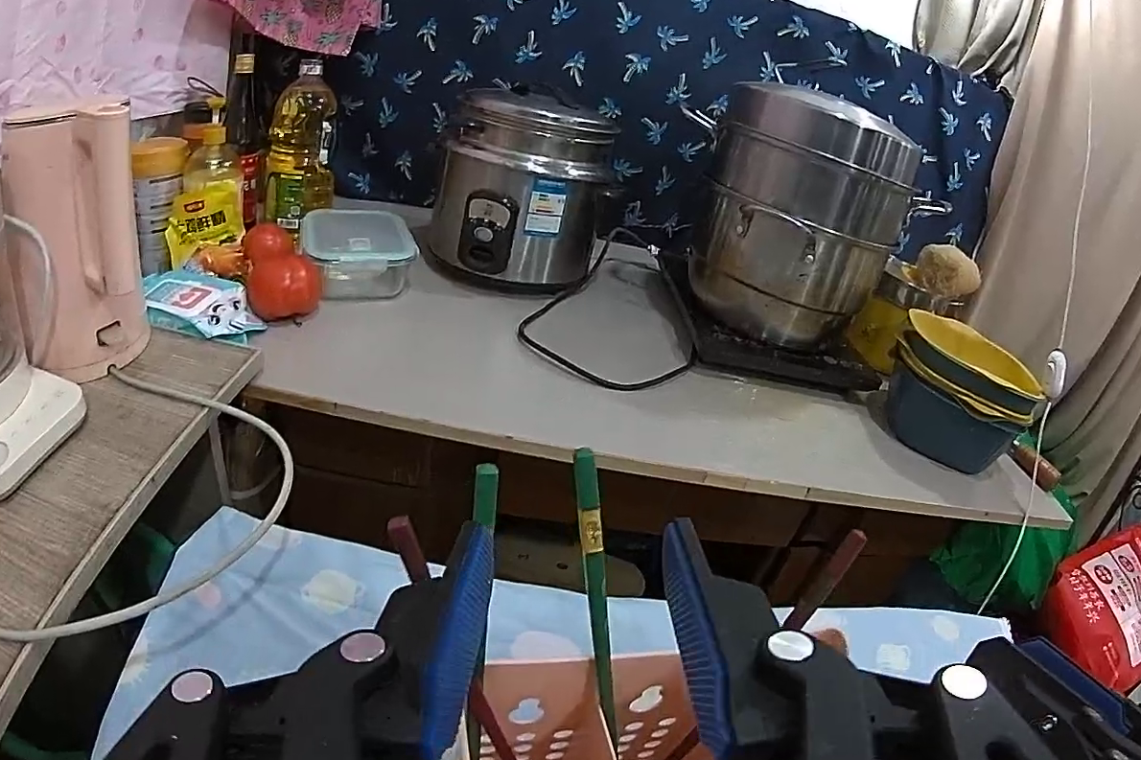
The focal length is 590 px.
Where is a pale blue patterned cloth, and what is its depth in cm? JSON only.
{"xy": [259, 603], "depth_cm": 35.2}
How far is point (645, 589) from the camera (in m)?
1.037
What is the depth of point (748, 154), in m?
0.665
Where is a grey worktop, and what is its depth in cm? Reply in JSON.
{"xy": [479, 354], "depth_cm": 65.6}
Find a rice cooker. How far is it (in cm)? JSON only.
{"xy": [523, 191], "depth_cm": 72.4}
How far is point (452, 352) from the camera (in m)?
0.647
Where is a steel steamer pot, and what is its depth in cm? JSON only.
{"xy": [805, 210], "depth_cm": 64.5}
